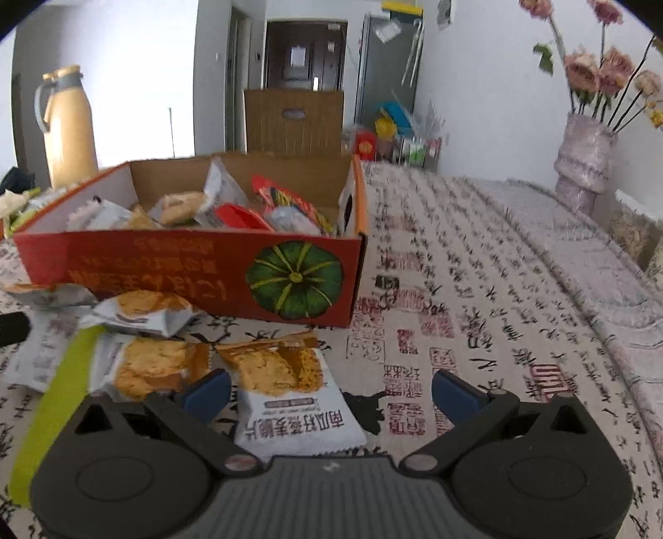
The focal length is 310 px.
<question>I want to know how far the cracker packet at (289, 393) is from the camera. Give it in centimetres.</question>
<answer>14.7</answer>
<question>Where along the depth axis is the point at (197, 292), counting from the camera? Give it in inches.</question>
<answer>7.5</answer>
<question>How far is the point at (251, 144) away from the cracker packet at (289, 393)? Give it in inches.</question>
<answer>43.7</answer>
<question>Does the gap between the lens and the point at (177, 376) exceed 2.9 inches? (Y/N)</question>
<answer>Y</answer>
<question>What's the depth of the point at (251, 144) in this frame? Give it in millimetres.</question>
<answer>1020</answer>
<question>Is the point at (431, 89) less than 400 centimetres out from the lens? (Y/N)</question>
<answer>Y</answer>
